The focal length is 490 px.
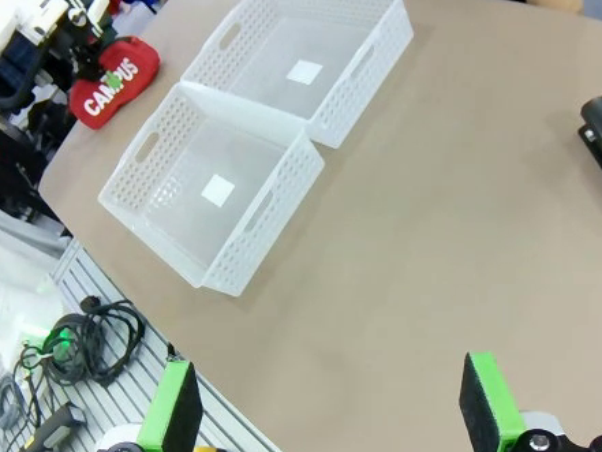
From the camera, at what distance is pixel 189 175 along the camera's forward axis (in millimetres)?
722

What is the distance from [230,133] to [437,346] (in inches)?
17.07

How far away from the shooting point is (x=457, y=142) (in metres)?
0.515

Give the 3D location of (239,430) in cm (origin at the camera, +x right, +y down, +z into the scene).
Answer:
(-8.8, 28.7, 65.4)

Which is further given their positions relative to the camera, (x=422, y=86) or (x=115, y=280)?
(x=115, y=280)

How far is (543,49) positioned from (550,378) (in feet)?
1.203

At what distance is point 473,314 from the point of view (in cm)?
43.2

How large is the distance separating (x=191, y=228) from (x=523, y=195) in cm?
42.9

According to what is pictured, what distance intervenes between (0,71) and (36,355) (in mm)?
1316

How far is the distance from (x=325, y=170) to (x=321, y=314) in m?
0.179

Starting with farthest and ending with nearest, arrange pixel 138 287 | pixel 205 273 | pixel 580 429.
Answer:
pixel 138 287, pixel 205 273, pixel 580 429

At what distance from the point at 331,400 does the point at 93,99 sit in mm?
748

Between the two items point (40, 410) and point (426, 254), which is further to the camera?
point (40, 410)

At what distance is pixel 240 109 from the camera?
62.9 centimetres

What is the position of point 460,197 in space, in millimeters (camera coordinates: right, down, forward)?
(162, -29, 487)

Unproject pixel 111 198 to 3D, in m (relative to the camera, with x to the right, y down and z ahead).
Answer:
(-0.283, -0.041, 0.702)

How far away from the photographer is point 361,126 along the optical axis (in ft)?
1.947

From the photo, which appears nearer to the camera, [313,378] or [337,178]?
[313,378]

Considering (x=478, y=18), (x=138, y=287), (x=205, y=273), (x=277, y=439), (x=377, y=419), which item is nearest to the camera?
(x=377, y=419)

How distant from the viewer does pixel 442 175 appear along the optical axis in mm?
508

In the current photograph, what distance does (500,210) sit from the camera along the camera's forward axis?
1.508ft

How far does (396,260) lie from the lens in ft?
1.627

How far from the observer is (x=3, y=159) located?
252.0cm
